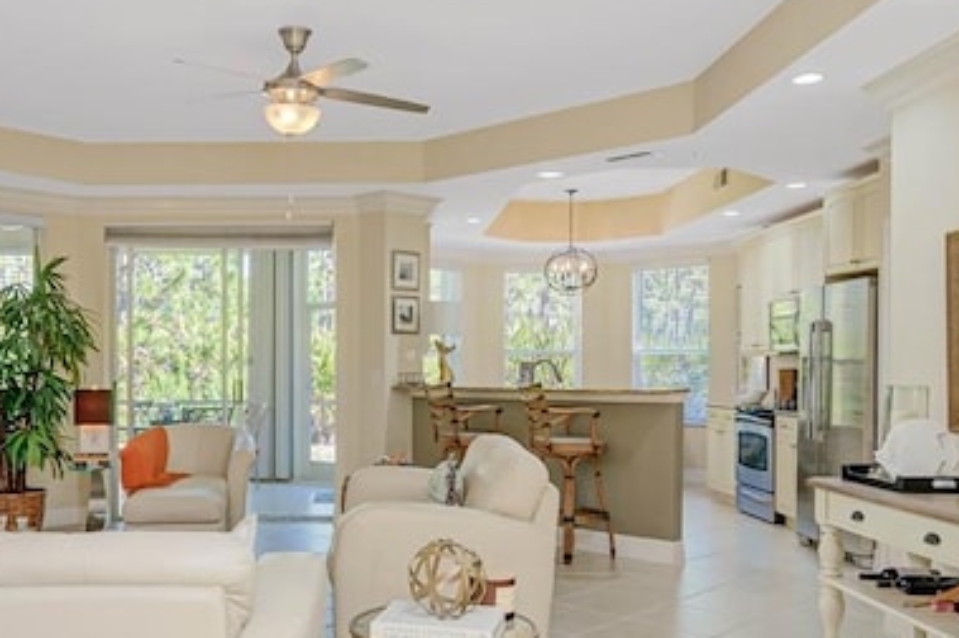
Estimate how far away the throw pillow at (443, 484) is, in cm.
442.2
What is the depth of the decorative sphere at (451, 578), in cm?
272.1
